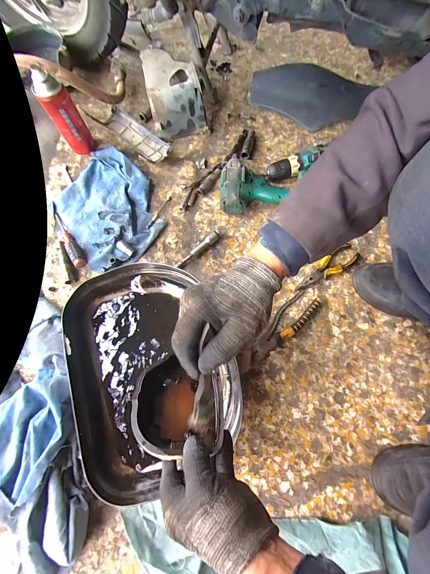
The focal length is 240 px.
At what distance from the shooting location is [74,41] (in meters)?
0.636

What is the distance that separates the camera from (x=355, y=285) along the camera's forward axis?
19.85 inches

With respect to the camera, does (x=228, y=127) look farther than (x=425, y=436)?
Yes

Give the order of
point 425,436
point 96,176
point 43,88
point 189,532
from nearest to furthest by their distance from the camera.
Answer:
point 189,532 → point 425,436 → point 43,88 → point 96,176

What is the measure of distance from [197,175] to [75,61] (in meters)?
0.505

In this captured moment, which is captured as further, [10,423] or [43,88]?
[43,88]

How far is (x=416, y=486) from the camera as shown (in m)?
0.363

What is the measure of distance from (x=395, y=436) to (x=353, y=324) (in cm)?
19.8

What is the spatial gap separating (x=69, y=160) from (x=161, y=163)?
232 millimetres

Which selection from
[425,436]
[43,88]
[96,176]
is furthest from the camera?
[96,176]

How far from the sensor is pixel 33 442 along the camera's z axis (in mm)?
383

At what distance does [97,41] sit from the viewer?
627 mm

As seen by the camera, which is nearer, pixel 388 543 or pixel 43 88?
pixel 388 543

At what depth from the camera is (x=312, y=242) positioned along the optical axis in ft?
0.777

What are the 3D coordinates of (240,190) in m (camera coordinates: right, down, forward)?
(0.053, -0.202, 0.513)

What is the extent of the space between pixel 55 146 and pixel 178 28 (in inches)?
20.15

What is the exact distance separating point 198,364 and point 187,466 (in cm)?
10.2

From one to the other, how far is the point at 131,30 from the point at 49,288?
799 mm

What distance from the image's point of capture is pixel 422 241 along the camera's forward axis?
187mm

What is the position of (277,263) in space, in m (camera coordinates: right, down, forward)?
(0.060, -0.023, 0.237)

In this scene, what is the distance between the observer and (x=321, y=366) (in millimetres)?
457

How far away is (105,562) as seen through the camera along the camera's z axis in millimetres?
380

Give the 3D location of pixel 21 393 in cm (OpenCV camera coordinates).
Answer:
(-32.2, 17.7, 40.7)
